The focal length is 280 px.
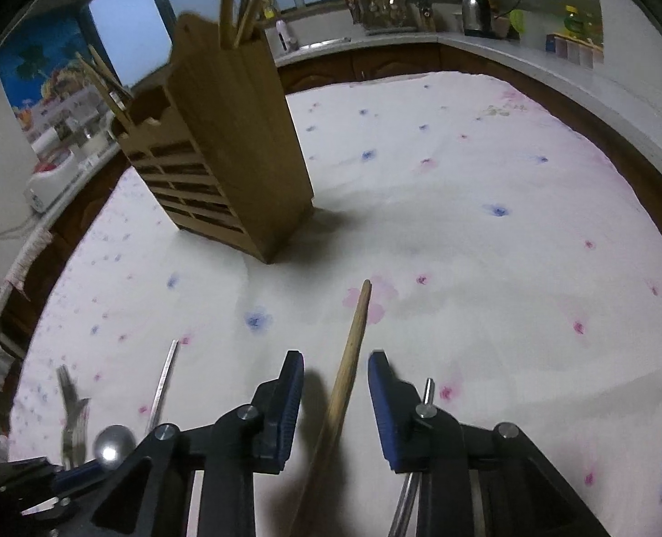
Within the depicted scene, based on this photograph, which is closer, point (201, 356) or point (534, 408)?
point (534, 408)

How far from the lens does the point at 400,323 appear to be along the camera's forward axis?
13.5cm

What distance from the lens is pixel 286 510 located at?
8.8 cm

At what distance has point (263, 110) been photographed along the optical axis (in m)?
0.143

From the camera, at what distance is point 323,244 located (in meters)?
0.186

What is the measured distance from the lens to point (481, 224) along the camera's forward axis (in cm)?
16.3

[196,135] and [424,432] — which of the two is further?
[196,135]

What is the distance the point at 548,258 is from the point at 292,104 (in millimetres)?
422

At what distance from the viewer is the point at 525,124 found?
0.237 meters

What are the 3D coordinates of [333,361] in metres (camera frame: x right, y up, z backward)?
(0.001, -0.045, -0.132)

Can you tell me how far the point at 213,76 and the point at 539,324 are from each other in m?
0.207

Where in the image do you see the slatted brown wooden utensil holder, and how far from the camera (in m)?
(232, 157), 0.140 m

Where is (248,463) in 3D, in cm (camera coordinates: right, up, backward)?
(-2.2, -5.0, -5.8)

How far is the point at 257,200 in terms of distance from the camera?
16.6 cm

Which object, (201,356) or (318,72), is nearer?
(201,356)

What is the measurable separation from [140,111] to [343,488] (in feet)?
0.801

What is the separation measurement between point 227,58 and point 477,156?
0.689 ft

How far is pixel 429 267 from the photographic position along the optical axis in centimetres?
15.2

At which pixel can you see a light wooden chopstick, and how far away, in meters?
(350, 362), 0.127 meters
